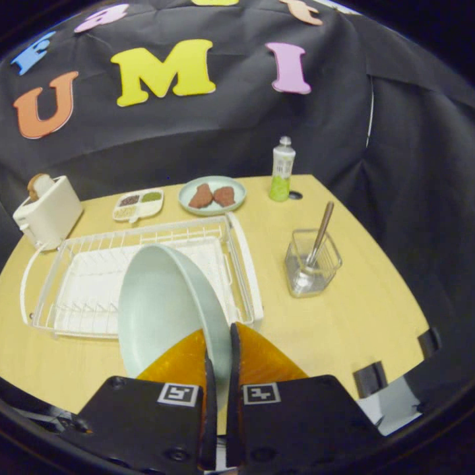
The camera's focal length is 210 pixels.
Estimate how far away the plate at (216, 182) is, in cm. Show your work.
Actual size ~ 21.3 cm
Opposite edges: (178, 198), (245, 193)
Size in pixels = sqrt((245 - 178)**2 + (198 - 193)**2) = 67 px
Distance from the camera = focal length * actual size / size in pixels = 210 * 21.3 / 67 = 66.8 cm
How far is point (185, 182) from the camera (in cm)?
82.8
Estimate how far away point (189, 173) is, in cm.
80.1
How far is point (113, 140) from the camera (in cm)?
63.0
